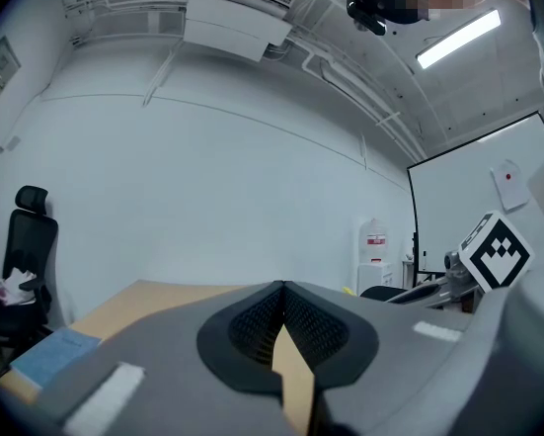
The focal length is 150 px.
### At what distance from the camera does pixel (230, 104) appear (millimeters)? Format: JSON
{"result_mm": 1046}

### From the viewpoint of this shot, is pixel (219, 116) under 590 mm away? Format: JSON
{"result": false}

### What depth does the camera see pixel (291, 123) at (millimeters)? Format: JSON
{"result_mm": 1279}

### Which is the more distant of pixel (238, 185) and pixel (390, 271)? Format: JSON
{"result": "pixel (390, 271)"}

